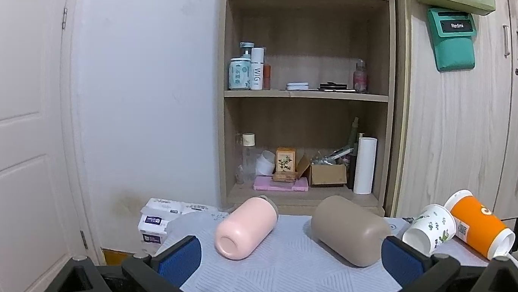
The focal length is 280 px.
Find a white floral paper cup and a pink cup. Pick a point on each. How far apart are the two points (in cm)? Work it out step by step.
White floral paper cup: at (430, 228), depth ≈ 37.7 cm
Pink cup: at (245, 228), depth ≈ 37.7 cm
Offset in the image plane ≈ 27.0 cm
Depth offset = 37.7 - 37.7 = 0.0 cm
Total distance = √(offset in the image plane² + depth offset²) = √(27.0² + 0.0²) = 27.0 cm
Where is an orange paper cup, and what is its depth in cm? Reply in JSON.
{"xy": [481, 227], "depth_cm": 37.6}
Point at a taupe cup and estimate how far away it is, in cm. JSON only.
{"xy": [349, 230], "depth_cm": 36.6}
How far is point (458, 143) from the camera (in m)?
0.703
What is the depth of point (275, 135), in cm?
104.6
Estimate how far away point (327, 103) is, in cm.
101.0
